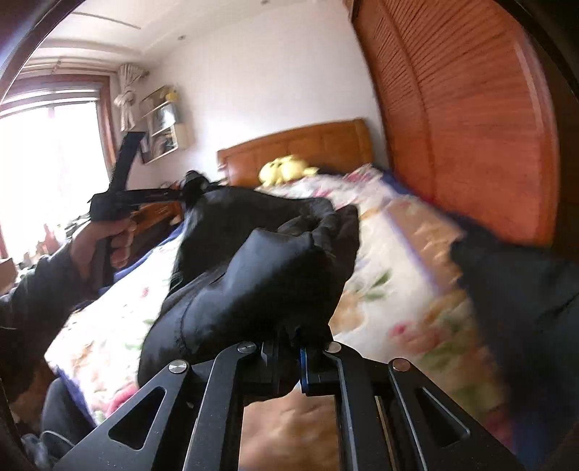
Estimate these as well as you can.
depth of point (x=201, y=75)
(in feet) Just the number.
5.5
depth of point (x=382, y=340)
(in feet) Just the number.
0.9
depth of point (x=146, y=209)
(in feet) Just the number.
5.5
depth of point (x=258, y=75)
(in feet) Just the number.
5.3
